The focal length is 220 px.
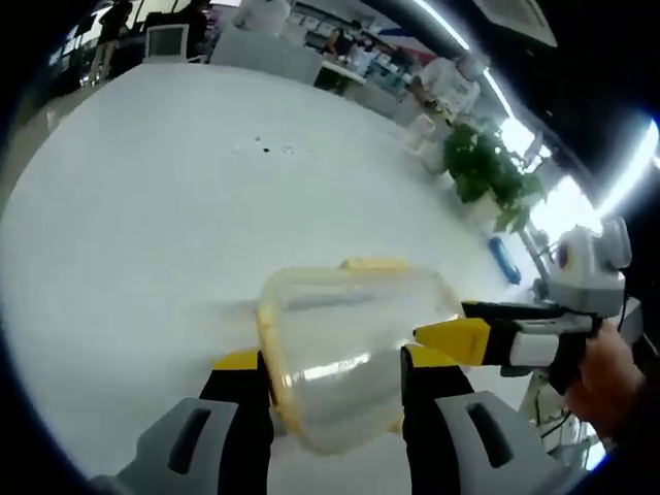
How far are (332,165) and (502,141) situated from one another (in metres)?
0.516

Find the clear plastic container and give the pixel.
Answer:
(351, 320)

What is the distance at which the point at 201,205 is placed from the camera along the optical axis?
196 mm

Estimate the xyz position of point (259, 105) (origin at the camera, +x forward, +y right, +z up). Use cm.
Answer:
(39.4, -17.3, 32.0)

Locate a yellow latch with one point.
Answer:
(370, 265)

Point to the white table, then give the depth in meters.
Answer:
(155, 227), 0.156 meters

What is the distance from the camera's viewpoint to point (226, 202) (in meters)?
0.214

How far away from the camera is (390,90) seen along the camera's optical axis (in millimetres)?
3266

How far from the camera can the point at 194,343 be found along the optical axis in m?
0.127

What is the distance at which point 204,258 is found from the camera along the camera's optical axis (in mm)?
170

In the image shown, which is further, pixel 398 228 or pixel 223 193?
pixel 398 228

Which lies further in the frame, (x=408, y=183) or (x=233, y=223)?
(x=408, y=183)

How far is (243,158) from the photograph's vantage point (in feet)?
0.880

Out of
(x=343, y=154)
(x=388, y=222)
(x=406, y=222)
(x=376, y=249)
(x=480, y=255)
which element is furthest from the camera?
(x=480, y=255)

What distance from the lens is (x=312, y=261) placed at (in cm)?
22.6

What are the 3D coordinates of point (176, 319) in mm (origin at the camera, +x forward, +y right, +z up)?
(129, -123, -55)

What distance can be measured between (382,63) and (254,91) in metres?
4.194

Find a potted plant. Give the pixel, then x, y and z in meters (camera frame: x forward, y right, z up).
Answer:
[490,170], at (0.437, 0.399, 0.200)

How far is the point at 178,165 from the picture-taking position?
20.6 centimetres

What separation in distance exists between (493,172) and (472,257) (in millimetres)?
230

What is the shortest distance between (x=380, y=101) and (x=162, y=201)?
3.031 metres
